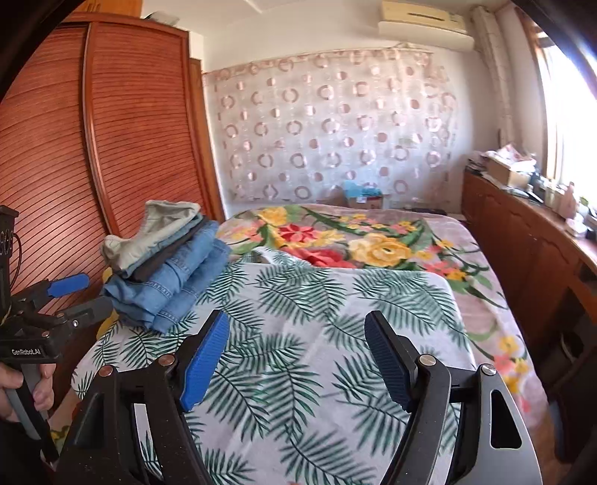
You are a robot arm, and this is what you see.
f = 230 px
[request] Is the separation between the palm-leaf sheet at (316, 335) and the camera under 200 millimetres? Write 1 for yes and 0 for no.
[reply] 0
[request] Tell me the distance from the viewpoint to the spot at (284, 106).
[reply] 174.3 centimetres.
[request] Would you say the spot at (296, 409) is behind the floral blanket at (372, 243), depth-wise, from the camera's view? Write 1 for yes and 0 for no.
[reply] 0
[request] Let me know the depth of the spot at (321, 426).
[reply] 21.0 centimetres.
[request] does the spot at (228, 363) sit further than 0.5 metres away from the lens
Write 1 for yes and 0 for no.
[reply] 0
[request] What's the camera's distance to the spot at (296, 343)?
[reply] 32.5 centimetres.
